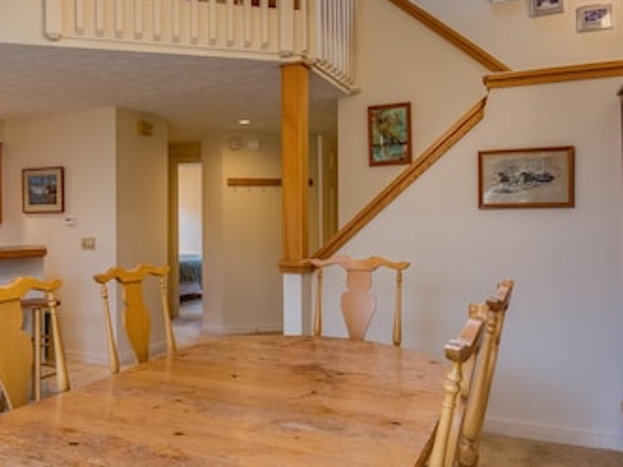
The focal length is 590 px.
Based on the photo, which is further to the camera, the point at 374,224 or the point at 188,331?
the point at 188,331

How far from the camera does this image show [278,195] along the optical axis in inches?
276

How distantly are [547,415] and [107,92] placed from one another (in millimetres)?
3819

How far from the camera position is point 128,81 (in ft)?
14.2

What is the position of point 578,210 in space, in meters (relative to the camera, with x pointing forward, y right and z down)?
(3.63, 1.47, -0.13)

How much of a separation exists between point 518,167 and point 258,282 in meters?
3.84

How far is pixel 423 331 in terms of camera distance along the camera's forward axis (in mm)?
3952

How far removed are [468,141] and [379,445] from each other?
2700mm

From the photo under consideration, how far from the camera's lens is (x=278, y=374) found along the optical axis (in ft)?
6.81

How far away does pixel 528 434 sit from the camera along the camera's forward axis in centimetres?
372

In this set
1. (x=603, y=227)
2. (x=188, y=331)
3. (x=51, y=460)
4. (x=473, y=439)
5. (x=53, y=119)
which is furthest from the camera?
(x=188, y=331)

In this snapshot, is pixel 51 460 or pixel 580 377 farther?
pixel 580 377

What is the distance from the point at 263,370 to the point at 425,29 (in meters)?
3.60

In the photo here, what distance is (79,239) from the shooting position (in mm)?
5346

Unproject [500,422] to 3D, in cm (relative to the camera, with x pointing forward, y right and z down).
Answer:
(378, 108, 111)

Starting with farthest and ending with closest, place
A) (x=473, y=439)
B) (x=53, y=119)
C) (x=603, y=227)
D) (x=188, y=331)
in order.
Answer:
(x=188, y=331) → (x=53, y=119) → (x=603, y=227) → (x=473, y=439)

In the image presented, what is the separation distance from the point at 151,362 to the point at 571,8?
5176mm

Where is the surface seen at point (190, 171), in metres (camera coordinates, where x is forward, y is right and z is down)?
(11.09, -2.35, -1.19)

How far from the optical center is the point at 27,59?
11.8 ft

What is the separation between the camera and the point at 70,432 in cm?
141

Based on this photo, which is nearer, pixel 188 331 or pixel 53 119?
pixel 53 119

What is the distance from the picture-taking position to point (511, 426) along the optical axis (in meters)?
3.76

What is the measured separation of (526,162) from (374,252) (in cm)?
104
